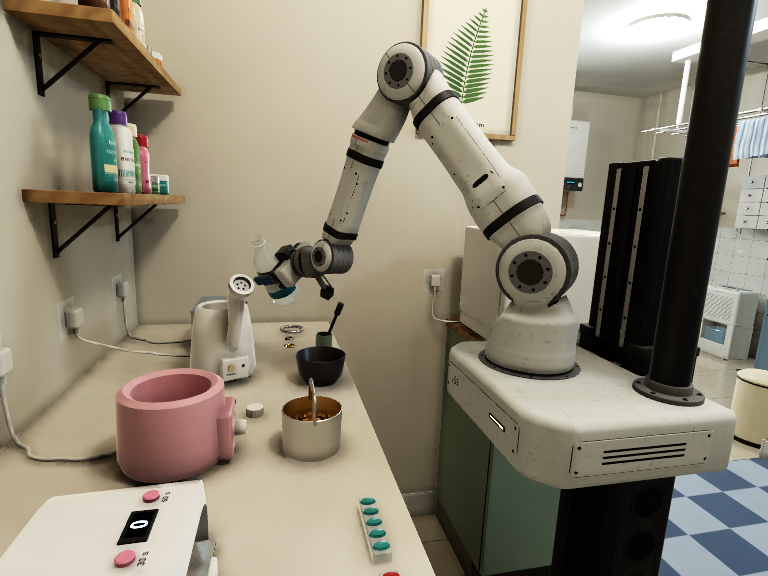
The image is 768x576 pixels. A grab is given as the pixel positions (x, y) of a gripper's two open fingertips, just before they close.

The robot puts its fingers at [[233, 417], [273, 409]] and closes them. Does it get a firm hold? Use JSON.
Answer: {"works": true}

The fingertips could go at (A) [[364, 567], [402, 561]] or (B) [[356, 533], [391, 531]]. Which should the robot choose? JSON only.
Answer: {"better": "B", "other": "off_balance"}

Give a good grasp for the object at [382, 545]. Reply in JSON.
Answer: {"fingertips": [[355, 533], [390, 528]]}

